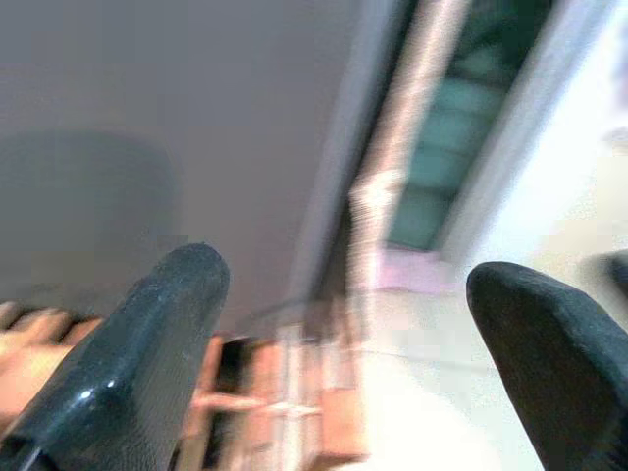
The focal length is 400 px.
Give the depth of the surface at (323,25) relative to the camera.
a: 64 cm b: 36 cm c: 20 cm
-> c: 20 cm
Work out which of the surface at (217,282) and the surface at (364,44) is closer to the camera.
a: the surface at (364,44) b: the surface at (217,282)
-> b: the surface at (217,282)
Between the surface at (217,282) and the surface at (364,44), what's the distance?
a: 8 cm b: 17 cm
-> b: 17 cm
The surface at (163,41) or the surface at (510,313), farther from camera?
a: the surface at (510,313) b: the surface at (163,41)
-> b: the surface at (163,41)
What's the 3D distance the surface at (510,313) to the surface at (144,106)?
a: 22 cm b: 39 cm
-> a: 22 cm
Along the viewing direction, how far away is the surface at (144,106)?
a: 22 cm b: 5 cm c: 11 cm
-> a: 22 cm
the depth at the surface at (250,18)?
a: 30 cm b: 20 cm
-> b: 20 cm
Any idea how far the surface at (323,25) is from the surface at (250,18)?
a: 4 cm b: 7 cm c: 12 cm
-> a: 4 cm
